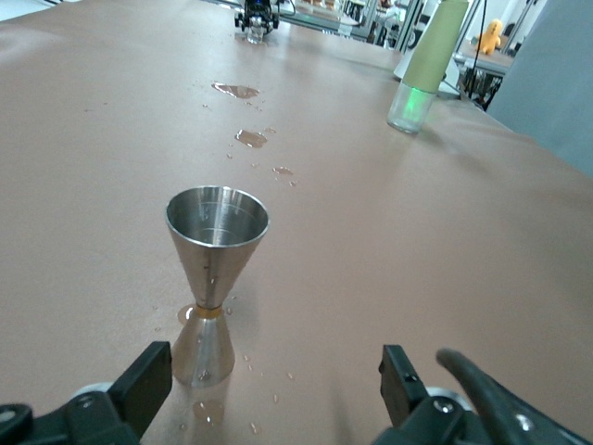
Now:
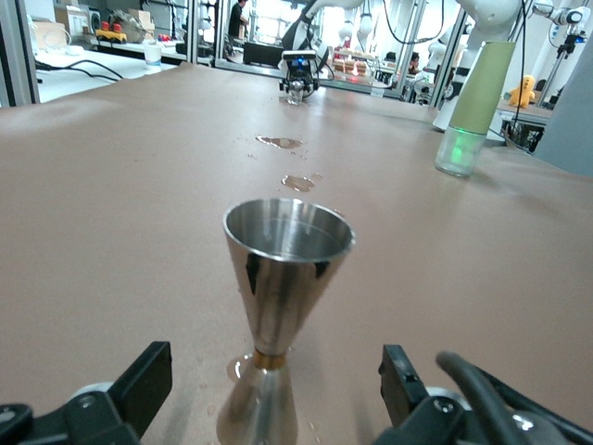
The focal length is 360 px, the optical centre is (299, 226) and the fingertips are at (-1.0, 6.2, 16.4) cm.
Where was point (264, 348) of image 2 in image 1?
[202, 303]
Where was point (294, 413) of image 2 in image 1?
[231, 348]
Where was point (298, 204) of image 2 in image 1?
[228, 190]
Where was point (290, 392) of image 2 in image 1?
[227, 333]
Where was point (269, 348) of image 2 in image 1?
[205, 303]
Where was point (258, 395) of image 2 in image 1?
[200, 337]
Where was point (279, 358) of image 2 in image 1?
[215, 310]
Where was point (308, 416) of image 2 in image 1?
[243, 350]
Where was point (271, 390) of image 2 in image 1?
[210, 333]
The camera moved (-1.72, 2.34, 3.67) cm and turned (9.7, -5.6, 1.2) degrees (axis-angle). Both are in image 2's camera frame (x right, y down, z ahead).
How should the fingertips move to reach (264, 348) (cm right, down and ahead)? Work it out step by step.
In image 1: (202, 303)
Lens distortion: small
With the camera's turn undone = (202, 303) rotated by (-9.7, 5.6, -1.2) degrees = (237, 369)
Parallax in x = 237 - 264 = -27 px
Pixels from centre = 237 - 299 = -62 px
Depth = (focal length * move right - pixels from centre * move ahead) / parallax = (360 * (-1.72) - (-62) * 3.67) / (-27) = (-619.2 - (-227.54)) / (-27) = -391.66 / (-27) = 14.5 cm
Right of the camera = (x - centre x) * depth / focal length = (264 - 299) * 14.5 / 360 = -1.4 cm
Down from the camera = (y - centre y) * depth / focal length = (348 - 226) * 14.5 / 360 = 4.9 cm
From the fingertips = (right, down, depth) - fingertips = (-1.4, 4.9, 14.5) - (-1.0, 6.2, 16.4) = (-0.4, -1.3, -1.9) cm
If I closed now, would that point be between the fingertips? maybe
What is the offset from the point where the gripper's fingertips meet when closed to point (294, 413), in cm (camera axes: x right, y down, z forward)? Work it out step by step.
In image 1: (231, 348)
Lens distortion: small
With the camera's turn undone = (231, 348) rotated by (-9.7, 5.6, -1.2) degrees = (267, 420)
Parallax in x = 267 - 294 = -27 px
Pixels from centre = 267 - 299 = -32 px
Depth = (focal length * move right - pixels from centre * move ahead) / parallax = (360 * (-1.72) - (-32) * 3.67) / (-27) = (-619.2 - (-117.44)) / (-27) = -501.76 / (-27) = 18.6 cm
Right of the camera = (x - centre x) * depth / focal length = (294 - 299) * 18.6 / 360 = -0.3 cm
Down from the camera = (y - centre y) * depth / focal length = (413 - 226) * 18.6 / 360 = 9.7 cm
From the fingertips = (right, down, depth) - fingertips = (-0.3, 9.7, 18.6) - (-1.0, 6.2, 16.4) = (0.7, 3.5, 2.2) cm
If I closed now, would that point be between the fingertips? no
